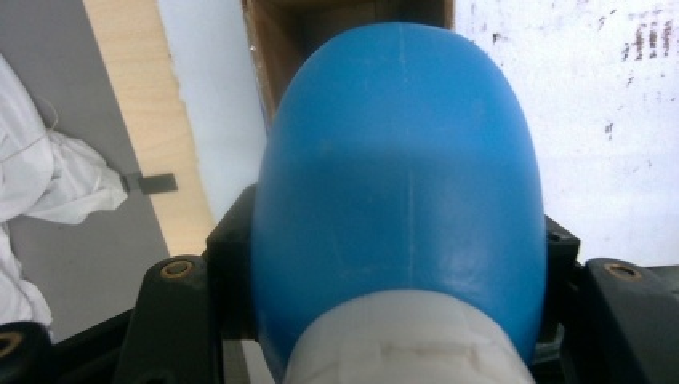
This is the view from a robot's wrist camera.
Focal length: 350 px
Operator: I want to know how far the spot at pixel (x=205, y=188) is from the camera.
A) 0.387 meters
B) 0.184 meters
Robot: A
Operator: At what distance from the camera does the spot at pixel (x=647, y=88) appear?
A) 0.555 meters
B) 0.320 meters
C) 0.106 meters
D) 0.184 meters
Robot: B
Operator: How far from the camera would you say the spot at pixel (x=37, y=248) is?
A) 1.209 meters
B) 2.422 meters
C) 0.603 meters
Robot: A
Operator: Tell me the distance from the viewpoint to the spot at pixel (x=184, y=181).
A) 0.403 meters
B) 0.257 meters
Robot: A
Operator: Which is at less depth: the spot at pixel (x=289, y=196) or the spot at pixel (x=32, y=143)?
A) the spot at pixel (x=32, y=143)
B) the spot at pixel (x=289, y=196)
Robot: B
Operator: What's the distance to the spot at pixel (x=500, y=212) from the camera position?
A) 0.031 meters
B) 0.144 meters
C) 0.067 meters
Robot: C
